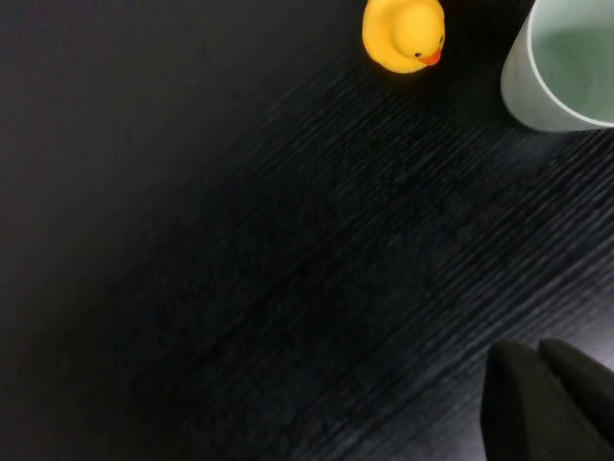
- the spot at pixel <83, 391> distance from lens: 36.2 cm.
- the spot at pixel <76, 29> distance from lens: 37.8 cm.
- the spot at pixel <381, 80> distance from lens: 36.5 cm.
